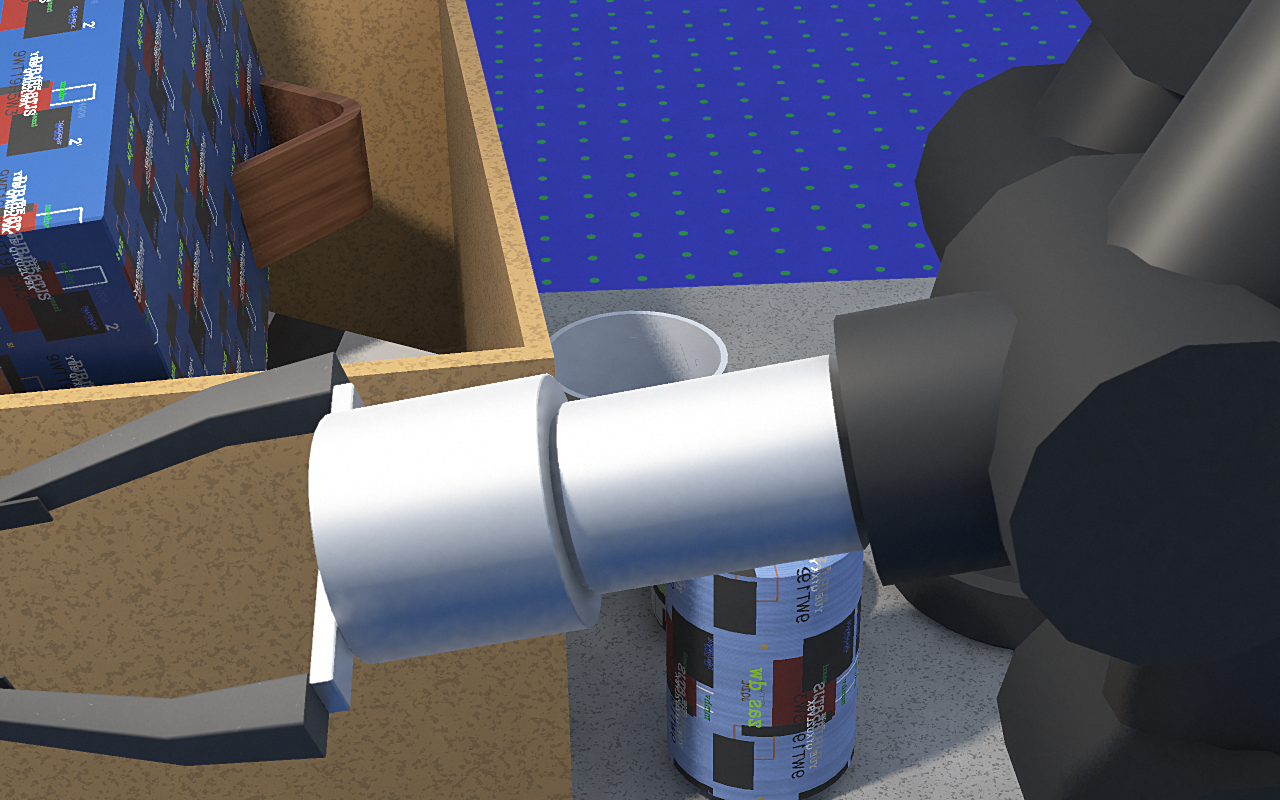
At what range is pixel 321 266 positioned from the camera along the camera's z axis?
1.11 m

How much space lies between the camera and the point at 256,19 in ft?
3.42

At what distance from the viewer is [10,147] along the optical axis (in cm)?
68.5

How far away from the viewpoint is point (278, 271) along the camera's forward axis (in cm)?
111.3

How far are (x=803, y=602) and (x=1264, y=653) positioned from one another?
0.23 metres

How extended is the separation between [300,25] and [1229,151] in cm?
64.4

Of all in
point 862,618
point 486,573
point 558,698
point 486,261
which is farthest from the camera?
point 862,618

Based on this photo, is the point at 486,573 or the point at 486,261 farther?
the point at 486,261

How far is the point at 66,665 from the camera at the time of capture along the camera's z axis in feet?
2.44

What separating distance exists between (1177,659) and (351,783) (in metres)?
0.37

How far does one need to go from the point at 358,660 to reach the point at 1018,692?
23.4cm

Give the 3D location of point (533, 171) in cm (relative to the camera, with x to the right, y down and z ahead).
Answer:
(-14.3, -30.7, 292.2)

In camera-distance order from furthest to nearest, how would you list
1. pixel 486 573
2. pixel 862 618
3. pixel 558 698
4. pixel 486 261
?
pixel 862 618 > pixel 486 261 > pixel 558 698 > pixel 486 573

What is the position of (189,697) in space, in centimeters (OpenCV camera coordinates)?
(-11.0, 7.2, 52.9)

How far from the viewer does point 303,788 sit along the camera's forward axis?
0.79 metres

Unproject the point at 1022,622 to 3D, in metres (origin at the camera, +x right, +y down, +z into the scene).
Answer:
(0.161, 0.094, 0.915)

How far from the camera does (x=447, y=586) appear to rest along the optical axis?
20.68 inches

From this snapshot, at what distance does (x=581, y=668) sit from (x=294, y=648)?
0.20m

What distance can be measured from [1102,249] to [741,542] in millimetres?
110

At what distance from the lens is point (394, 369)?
0.70m

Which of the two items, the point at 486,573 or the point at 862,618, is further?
the point at 862,618

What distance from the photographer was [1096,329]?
0.48 metres
